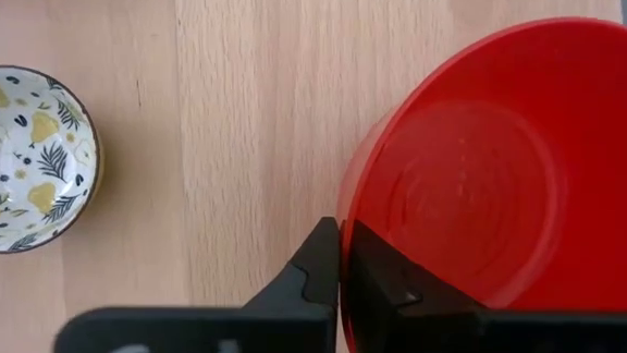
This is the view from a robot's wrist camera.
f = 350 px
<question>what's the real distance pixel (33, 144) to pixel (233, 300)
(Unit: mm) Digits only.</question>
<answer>202</answer>
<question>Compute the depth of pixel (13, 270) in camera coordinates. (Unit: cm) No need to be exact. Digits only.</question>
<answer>27</answer>
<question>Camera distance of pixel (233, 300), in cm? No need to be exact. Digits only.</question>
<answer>29</answer>
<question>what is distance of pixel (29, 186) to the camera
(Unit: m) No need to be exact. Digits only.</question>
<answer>0.27</answer>
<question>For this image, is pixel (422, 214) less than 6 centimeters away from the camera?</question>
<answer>no</answer>
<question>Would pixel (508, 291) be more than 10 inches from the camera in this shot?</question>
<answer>no</answer>
